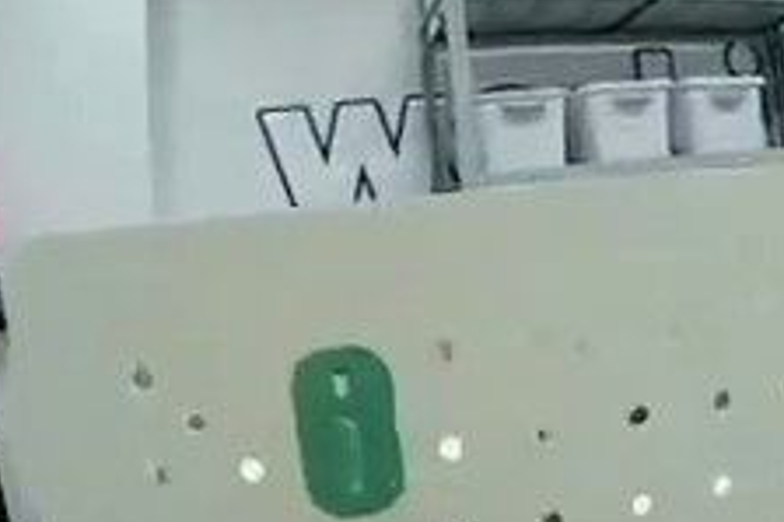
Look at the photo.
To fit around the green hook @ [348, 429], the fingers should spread 2.6 centimetres.
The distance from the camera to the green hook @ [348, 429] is 18.0 centimetres.
